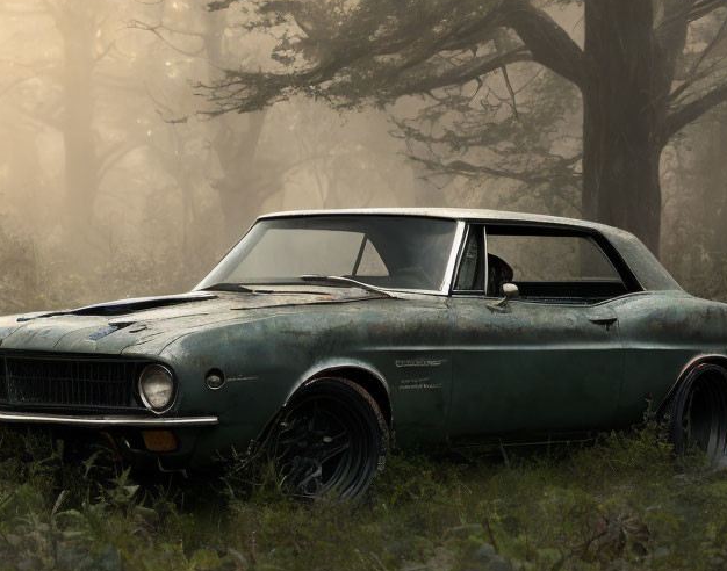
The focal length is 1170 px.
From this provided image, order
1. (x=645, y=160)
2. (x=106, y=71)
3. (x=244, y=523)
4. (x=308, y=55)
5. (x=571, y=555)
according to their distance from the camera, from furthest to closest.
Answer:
(x=106, y=71), (x=308, y=55), (x=645, y=160), (x=244, y=523), (x=571, y=555)

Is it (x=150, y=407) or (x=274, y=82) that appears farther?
(x=274, y=82)

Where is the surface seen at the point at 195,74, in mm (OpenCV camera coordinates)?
(-6627, -8332, 46775)

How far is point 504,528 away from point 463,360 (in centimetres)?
103

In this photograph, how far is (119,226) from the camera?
165 feet

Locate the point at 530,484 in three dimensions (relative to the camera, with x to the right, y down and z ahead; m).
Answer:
(0.77, 0.92, 5.39)

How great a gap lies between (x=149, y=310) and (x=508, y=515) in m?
1.82

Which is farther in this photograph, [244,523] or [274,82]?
[274,82]

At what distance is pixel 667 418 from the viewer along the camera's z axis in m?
6.35

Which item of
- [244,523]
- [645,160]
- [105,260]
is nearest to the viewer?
[244,523]

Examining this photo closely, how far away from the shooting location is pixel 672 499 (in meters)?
4.69

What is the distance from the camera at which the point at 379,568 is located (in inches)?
153

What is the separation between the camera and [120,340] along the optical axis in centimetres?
456

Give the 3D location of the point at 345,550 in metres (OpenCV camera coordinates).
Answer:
(-0.06, 0.94, 4.17)

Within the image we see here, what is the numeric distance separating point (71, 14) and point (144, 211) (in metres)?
7.95

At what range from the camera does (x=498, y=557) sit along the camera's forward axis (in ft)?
11.0

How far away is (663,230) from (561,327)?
16.6 meters

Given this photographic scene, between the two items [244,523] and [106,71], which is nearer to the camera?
[244,523]

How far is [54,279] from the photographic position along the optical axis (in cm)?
1973

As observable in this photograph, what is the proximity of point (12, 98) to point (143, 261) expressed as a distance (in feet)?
96.2

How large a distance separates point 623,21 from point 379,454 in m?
10.00

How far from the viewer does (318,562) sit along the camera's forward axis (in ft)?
13.4

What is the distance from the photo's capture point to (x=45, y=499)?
4801 mm
